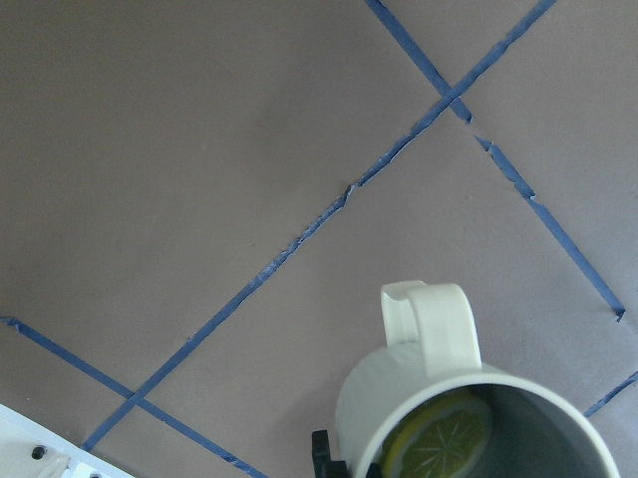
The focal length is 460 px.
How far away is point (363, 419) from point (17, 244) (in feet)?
1.080

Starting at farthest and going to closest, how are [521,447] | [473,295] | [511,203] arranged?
[473,295]
[511,203]
[521,447]

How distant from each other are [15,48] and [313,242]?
0.265 m

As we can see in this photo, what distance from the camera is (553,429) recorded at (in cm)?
19.3

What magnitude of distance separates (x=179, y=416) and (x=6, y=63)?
33.8cm

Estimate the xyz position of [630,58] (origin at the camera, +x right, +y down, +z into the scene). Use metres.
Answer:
(0.261, -0.154, 0.387)

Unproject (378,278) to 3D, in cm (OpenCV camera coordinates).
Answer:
(5.5, 3.4, 43.1)

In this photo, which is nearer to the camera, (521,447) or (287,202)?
(521,447)

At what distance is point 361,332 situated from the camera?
0.449 m

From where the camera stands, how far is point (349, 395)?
0.716 feet

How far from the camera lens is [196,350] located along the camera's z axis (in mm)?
432

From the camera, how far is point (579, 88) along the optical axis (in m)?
0.391

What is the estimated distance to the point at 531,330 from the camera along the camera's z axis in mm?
476

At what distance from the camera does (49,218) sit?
0.371 m

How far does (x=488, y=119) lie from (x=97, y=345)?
396 mm

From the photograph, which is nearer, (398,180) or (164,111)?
(164,111)

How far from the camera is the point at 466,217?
0.420 m

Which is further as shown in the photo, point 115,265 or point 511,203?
point 511,203

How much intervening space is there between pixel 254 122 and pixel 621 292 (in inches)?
15.88

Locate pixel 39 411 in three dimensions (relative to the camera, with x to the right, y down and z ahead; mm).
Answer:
(-263, 160, 434)

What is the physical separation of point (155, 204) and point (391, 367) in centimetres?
25.6

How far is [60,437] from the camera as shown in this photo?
44.3 cm

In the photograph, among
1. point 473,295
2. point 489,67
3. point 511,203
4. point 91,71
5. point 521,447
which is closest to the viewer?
point 521,447
